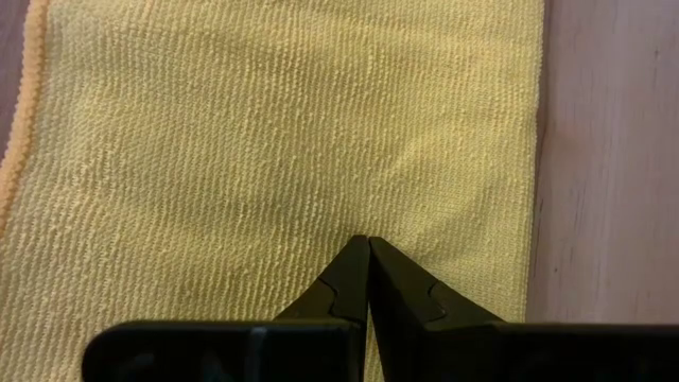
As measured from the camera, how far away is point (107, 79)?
9.8 cm

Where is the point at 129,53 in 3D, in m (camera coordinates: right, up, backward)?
(-0.062, 0.041, -0.100)

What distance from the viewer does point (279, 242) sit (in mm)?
102

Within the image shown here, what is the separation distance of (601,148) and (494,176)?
0.055m

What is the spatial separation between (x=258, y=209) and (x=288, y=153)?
0.019 metres

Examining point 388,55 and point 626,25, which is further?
point 626,25

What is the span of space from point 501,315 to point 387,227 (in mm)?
51

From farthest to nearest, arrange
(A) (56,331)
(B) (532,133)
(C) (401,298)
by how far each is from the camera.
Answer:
1. (B) (532,133)
2. (A) (56,331)
3. (C) (401,298)

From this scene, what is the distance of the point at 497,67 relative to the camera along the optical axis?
0.400 ft

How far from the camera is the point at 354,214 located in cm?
10.8

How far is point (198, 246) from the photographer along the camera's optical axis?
0.319 ft

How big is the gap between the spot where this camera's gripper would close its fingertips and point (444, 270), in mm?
24

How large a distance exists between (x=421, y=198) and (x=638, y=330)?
0.079 meters

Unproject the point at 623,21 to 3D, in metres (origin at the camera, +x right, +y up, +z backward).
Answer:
(0.118, 0.072, -0.143)

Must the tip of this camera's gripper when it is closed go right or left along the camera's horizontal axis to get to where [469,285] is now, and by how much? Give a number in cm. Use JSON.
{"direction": "right", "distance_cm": 3.2}

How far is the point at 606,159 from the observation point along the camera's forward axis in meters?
0.137

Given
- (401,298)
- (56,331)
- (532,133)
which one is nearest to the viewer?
(401,298)

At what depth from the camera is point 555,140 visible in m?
0.132

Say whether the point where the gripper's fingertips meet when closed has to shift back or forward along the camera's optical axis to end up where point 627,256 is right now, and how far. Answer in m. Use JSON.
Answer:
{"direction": "forward", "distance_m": 0.026}

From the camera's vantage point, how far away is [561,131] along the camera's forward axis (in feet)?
0.435

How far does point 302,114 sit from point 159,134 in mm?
42

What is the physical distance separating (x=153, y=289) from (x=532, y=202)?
12.6cm

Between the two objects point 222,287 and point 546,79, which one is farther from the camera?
point 546,79

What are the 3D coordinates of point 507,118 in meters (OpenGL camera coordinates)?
(0.059, 0.027, -0.121)

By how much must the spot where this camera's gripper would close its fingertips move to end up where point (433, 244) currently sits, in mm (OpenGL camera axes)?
(20, 3, -3)

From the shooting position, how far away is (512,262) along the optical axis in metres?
0.119
